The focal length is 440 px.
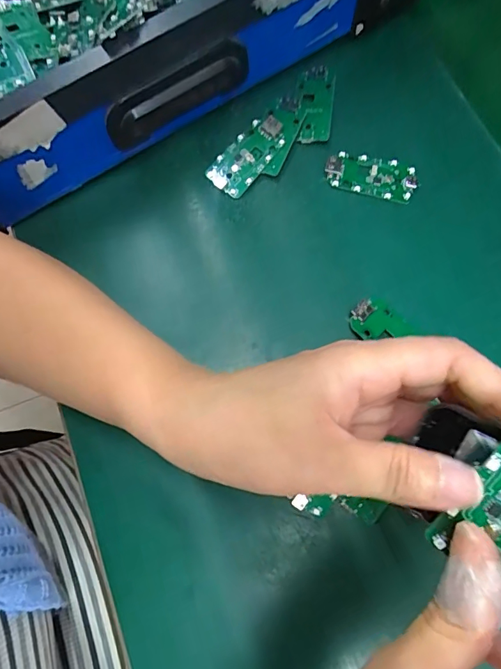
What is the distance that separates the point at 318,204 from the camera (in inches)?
12.32

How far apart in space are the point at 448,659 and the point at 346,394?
0.274 feet

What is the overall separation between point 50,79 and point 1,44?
10.0cm

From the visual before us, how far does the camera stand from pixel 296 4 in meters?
0.294

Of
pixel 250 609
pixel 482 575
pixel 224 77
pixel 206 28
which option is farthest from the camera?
pixel 224 77

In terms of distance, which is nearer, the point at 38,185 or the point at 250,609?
the point at 250,609

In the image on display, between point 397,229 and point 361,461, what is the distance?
0.678ft

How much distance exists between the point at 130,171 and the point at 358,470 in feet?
0.877

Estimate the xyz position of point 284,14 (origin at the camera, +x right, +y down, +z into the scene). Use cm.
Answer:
(2.2, -21.3, 29.5)

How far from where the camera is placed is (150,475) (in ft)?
0.831

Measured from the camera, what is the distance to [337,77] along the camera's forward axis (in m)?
0.338

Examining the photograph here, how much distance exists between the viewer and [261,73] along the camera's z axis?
32.7cm

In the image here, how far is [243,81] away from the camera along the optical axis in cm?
32.2

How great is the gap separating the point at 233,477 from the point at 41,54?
0.319 m

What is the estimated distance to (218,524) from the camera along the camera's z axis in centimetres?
25.0

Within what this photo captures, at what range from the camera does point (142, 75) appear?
0.886 feet

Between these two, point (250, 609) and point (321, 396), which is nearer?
point (321, 396)

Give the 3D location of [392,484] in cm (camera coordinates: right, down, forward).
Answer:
(4.7, 5.0, 14.7)

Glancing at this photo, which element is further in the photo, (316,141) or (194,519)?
(316,141)

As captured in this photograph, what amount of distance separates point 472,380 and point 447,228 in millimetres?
178

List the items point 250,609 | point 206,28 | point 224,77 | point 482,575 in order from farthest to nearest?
1. point 224,77
2. point 206,28
3. point 250,609
4. point 482,575

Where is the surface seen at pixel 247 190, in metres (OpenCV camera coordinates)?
(-0.002, -0.103, 0.318)

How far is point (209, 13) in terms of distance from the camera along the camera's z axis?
26.4cm
